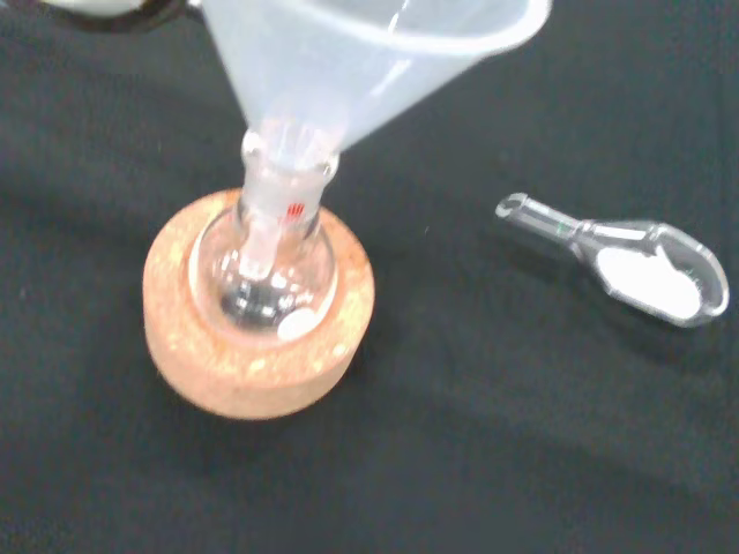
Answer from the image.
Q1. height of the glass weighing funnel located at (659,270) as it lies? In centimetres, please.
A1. 2.7 cm

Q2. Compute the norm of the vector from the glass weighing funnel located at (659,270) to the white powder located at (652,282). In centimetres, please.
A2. 0.6 cm

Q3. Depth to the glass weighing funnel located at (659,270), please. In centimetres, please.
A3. 31.1 cm

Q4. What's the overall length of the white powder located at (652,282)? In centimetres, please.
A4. 4.8 cm

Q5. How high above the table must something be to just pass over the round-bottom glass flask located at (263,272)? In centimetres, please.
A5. 10.0 cm

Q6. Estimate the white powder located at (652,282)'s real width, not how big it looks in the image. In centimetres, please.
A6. 2.4 cm

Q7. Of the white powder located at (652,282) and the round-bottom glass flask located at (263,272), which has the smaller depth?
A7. The round-bottom glass flask

